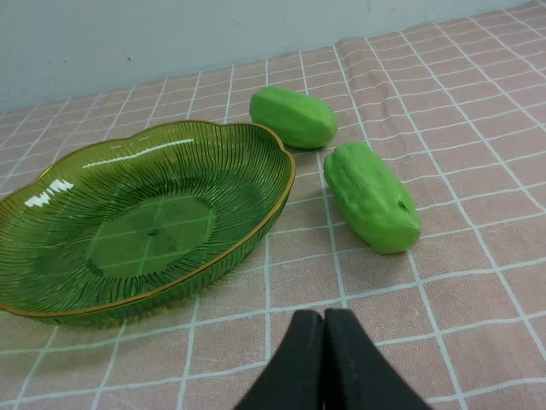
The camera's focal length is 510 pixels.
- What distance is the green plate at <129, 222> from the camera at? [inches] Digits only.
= 17.6
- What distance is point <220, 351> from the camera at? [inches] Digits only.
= 12.2
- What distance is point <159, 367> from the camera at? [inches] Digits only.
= 12.2
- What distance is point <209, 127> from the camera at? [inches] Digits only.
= 19.1
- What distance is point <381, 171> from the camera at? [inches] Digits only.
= 13.7
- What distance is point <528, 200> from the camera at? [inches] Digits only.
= 14.0
